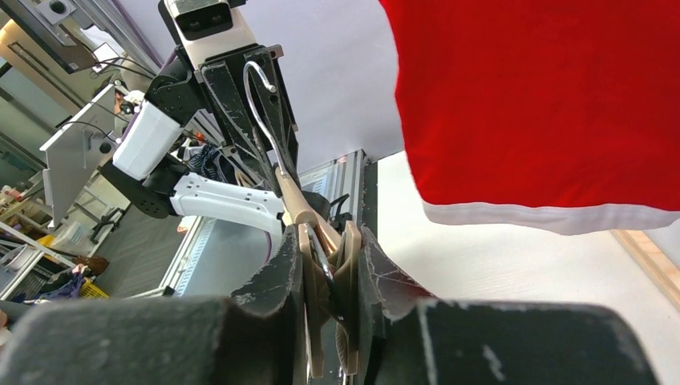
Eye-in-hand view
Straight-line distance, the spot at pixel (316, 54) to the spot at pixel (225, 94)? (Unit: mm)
469 mm

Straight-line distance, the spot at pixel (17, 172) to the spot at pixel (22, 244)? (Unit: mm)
1278 mm

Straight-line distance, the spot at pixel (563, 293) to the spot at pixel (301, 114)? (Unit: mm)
617 mm

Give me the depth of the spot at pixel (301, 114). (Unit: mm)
811 mm

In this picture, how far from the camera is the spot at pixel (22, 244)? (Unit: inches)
129 in

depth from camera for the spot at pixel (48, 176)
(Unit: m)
0.64 m

